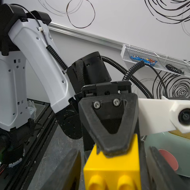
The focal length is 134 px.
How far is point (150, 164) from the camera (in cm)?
8.4
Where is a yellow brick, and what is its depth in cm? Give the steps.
Pixel: (112, 166)
Edge pixels: (83, 169), (139, 165)
Size in the image = √((139 − 83)² + (169 − 165)²) = 56 px
Real size ≈ 3.1 cm
Depth = focal length × real size ÷ size in the image = 134 × 3.1 ÷ 56 = 7.4 cm
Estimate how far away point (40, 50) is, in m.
0.259
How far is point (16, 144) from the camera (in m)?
0.367
